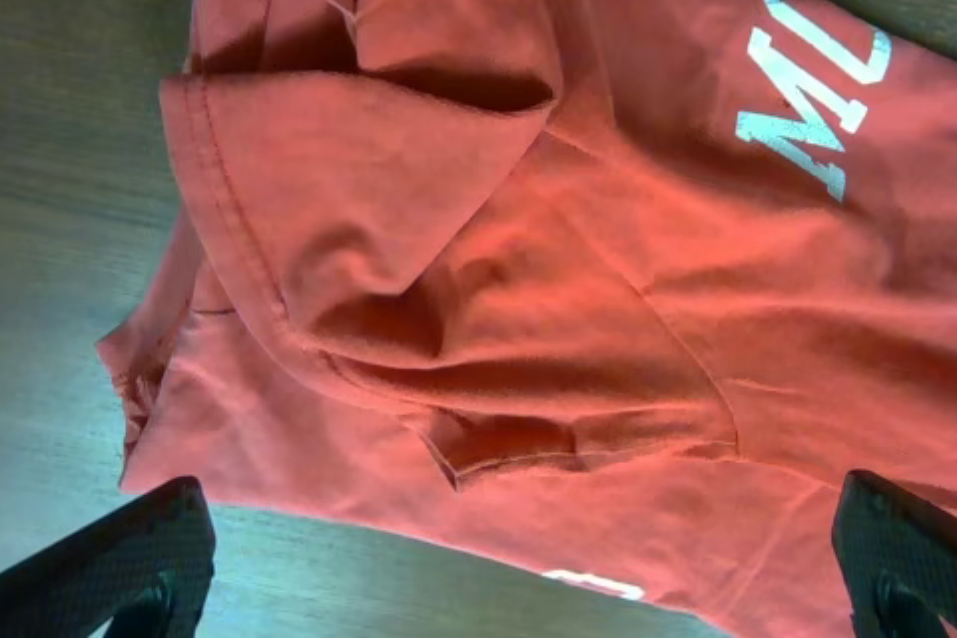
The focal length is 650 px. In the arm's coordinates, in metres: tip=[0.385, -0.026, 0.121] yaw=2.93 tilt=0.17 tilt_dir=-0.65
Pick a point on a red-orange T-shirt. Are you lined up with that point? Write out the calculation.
Red-orange T-shirt: pixel (638, 256)
Going straight down, the gripper lands at: (586, 237)
Error right in the picture ≈ 0.018 m
Error up in the picture ≈ -0.005 m
Picture right, in the arm's axes = (cos(yaw), sin(yaw)) = (cos(2.93), sin(2.93)) = (-0.978, 0.210)
Picture up, in the arm's axes = (-sin(yaw), cos(yaw)) = (-0.210, -0.978)
Move = error right · picture right + error up · picture up = 0.018 · (-0.978, 0.210) + (-0.005) · (-0.210, -0.978) = (-0.017, 0.009) m
Goal = tip + move = (0.385, -0.026) + (-0.017, 0.009) = (0.368, -0.017) m
Length of the move = √((-0.017)² + 0.009²) = 0.019 m
Lined up (within 0.02 m)? 0.019 < 0.02, so yes
